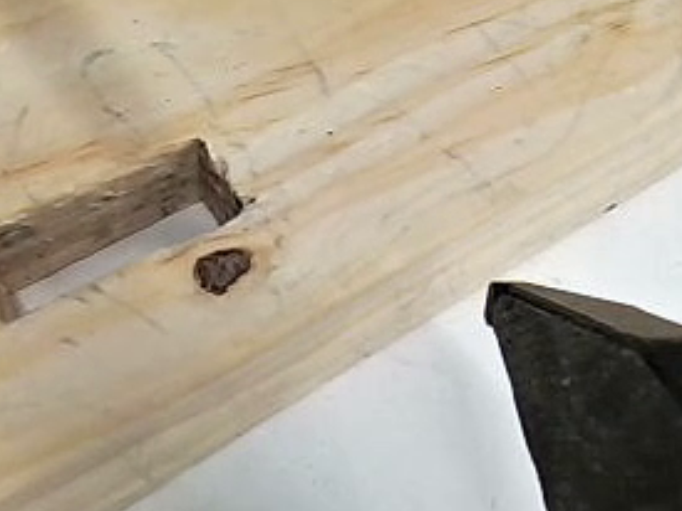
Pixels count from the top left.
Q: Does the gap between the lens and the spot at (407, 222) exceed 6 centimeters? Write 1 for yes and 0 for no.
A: 1
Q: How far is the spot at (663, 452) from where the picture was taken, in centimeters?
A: 7.0 centimeters
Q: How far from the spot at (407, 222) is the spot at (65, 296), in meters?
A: 0.052 meters
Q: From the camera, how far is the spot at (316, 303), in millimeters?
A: 108 millimeters
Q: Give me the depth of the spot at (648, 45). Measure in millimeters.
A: 147 millimeters
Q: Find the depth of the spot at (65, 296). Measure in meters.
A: 0.100 meters
